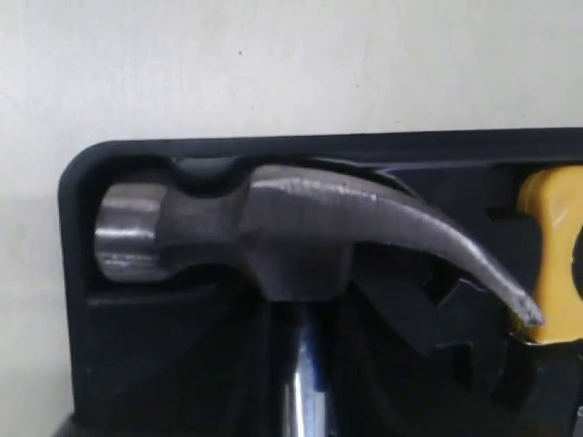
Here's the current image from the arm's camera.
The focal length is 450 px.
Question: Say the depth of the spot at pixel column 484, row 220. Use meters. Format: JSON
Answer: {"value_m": 0.143}

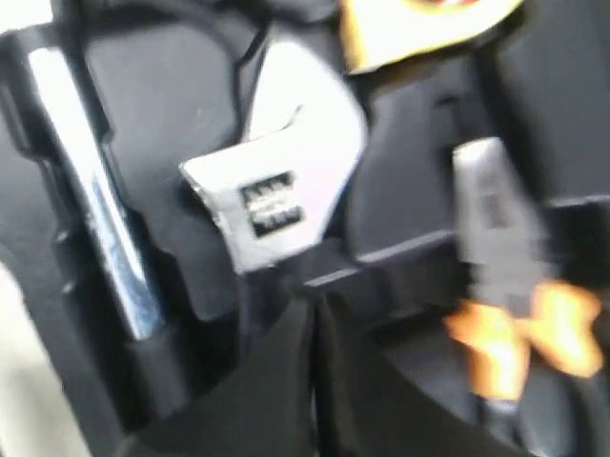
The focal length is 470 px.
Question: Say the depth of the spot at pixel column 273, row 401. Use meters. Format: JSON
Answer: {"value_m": 0.068}

